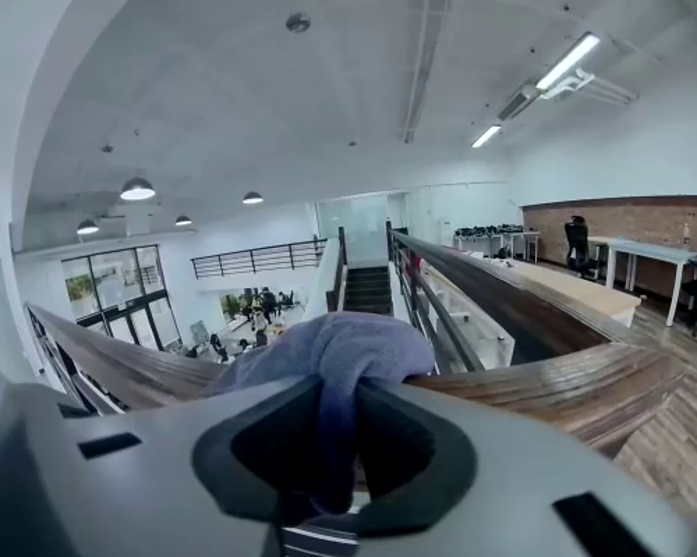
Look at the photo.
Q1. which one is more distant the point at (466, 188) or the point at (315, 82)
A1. The point at (466, 188)

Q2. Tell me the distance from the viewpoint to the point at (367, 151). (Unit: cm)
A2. Around 555 centimetres

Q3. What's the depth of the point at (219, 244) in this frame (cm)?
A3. Around 725 centimetres

